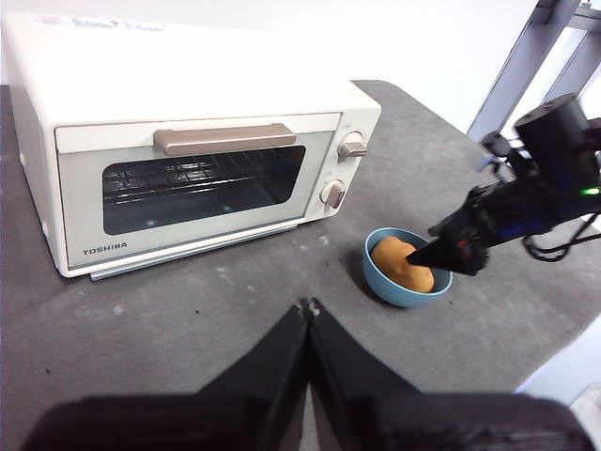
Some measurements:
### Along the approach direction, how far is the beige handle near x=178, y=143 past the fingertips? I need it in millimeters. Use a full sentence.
Counting only the direction the gripper points, the beige handle near x=178, y=143 is ahead of the jaw tips by 260 millimeters.

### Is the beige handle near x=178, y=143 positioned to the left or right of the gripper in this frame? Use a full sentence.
The beige handle near x=178, y=143 lies to the gripper's left.

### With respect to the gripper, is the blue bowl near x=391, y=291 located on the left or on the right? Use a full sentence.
The blue bowl near x=391, y=291 is positioned to the gripper's right.

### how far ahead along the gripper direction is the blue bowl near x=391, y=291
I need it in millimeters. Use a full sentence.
The approach depth from the fingertips to the blue bowl near x=391, y=291 is about 365 millimeters.

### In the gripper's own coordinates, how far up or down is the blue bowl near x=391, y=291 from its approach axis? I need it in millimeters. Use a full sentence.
The up/down move of the end effector in its own frame that lines it up with the blue bowl near x=391, y=291 is 192 millimeters down.

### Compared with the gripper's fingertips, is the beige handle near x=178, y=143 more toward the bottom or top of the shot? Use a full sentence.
The beige handle near x=178, y=143 is nearer the top of the shot than the gripper's fingertips.

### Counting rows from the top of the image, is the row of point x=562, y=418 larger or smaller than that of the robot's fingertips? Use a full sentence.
The row number is larger for point x=562, y=418.

